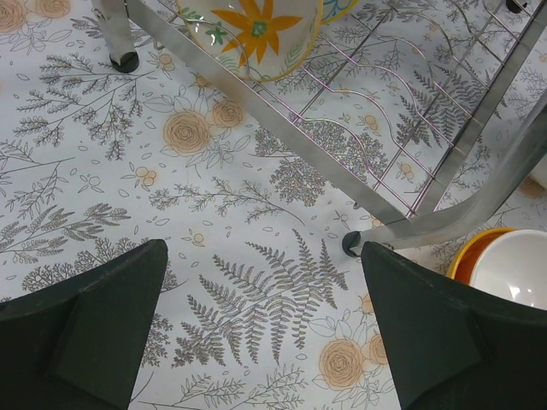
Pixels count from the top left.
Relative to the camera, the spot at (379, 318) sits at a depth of 13.0 cm.
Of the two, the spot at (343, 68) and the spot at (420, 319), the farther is the spot at (343, 68).
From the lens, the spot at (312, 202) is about 30.3 cm away.
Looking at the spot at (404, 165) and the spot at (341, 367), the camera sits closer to the spot at (341, 367).
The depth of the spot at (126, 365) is 11.0 cm.
